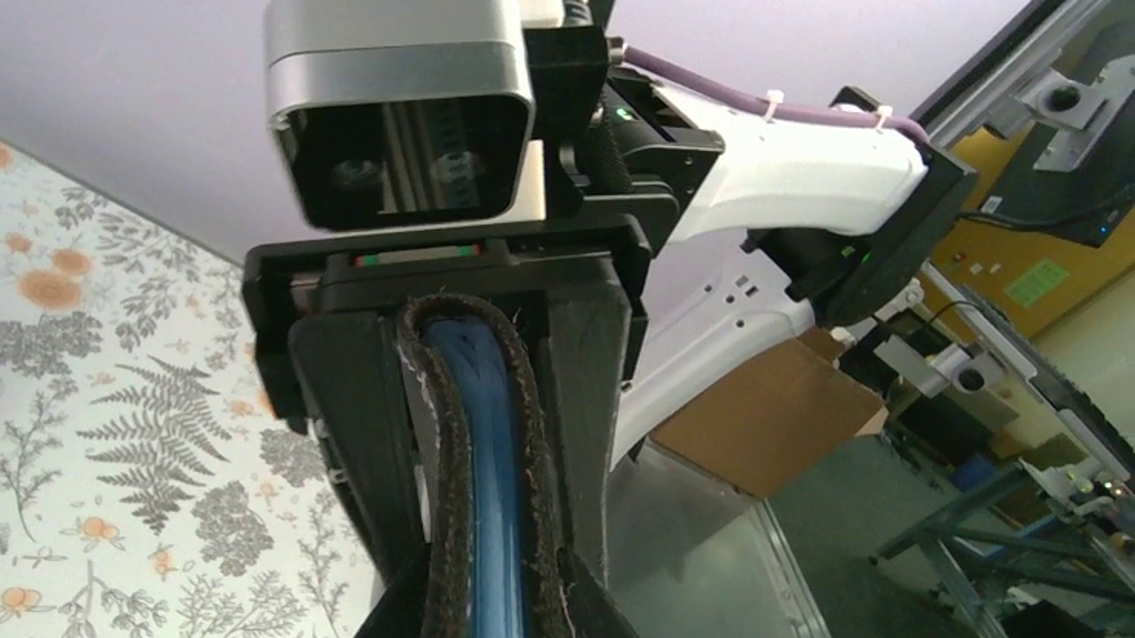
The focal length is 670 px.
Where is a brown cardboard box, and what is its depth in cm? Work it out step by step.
Pixel: (769, 420)
Opposite edges: (699, 470), (840, 370)
Size in the image = √((840 − 699)² + (470 − 370)²) = 173 px
Real size ≈ 23.2 cm
Depth = focal length × real size ÷ size in the image = 670 × 23.2 ÷ 173 = 89.8 cm
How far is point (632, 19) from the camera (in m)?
0.618
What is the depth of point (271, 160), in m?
0.690
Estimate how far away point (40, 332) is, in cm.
48.0
